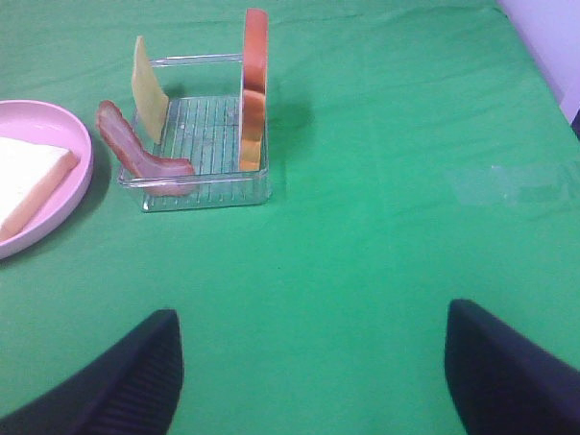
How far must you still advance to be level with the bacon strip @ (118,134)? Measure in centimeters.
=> That'd be 32.5 cm.
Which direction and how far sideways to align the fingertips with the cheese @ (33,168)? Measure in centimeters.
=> Estimate: 25.4 cm left.
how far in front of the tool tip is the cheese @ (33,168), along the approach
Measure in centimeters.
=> 35.1 cm from the fingertips.
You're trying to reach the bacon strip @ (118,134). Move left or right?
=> I'm going with left.
